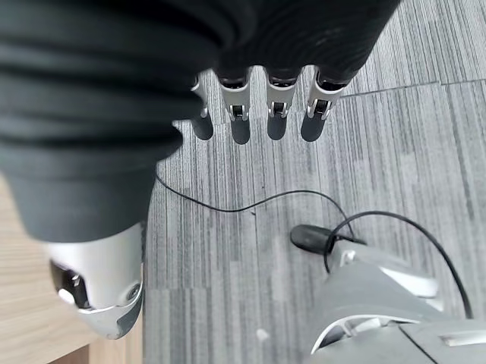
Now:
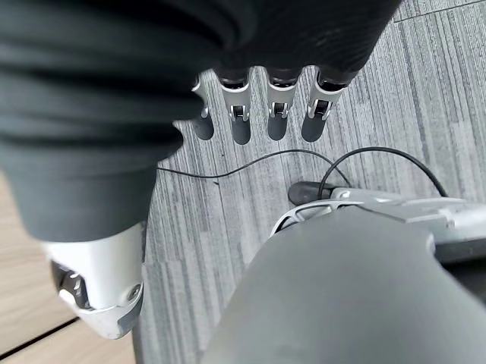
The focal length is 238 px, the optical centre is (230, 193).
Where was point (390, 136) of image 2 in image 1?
[433, 189]
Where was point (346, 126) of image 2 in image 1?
[389, 174]
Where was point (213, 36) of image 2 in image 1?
on the gripper
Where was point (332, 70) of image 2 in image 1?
on the gripper
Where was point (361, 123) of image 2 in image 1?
[404, 173]
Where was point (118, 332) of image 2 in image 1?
on the gripper
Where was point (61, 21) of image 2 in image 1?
on the gripper
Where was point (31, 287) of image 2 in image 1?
hidden
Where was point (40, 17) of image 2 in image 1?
on the gripper
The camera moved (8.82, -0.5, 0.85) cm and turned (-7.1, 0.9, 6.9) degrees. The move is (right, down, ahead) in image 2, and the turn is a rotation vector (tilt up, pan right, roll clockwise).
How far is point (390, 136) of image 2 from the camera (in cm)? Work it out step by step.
Same point in image 1: (433, 189)
Lens distortion: small
Without the rotation = (433, 189) rotated by (7.1, -0.9, -6.9) degrees = (426, 135)
Shift in x = 426 - 390 = 36 px
Pixels from centre = 426 - 230 = 196 px
Depth = (focal length · move right - pixels from centre · move ahead) / shift = (238 · 8.82 - 196 · 0.85) / 36 = (2099.16 - 166.6) / 36 = 1932.56 / 36 = 53.7 cm
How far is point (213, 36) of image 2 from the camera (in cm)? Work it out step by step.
Same point in image 1: it moves with the camera, so can't triangulate
Estimated depth ≈ 5.8 cm
